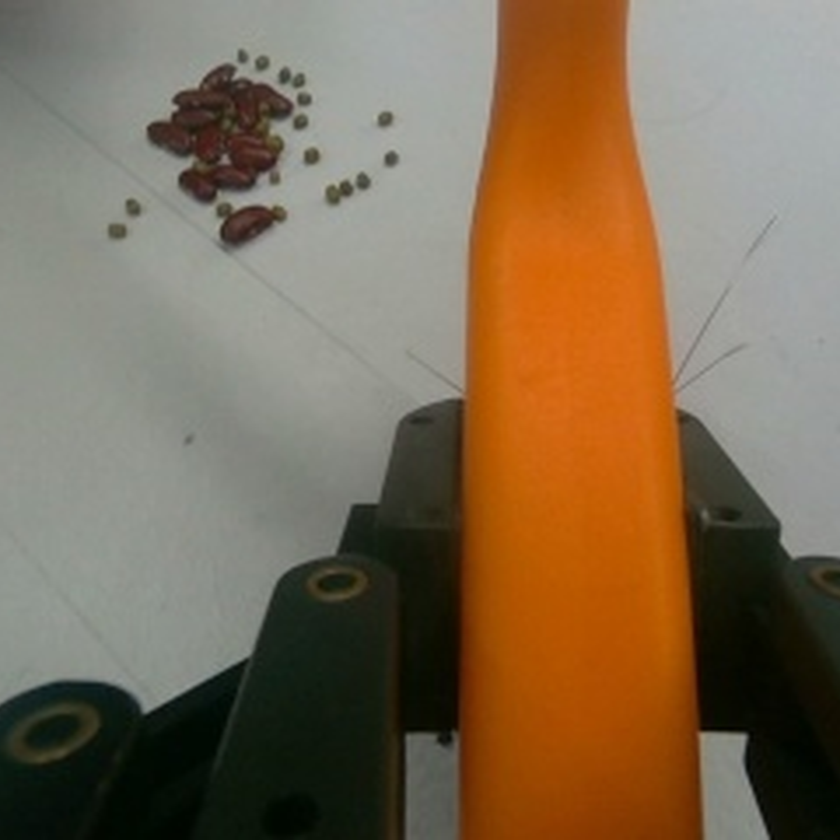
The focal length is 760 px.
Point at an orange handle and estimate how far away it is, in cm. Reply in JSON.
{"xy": [575, 607], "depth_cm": 7.3}
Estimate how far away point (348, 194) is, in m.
0.239
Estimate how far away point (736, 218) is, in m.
0.245
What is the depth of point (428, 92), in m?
0.267
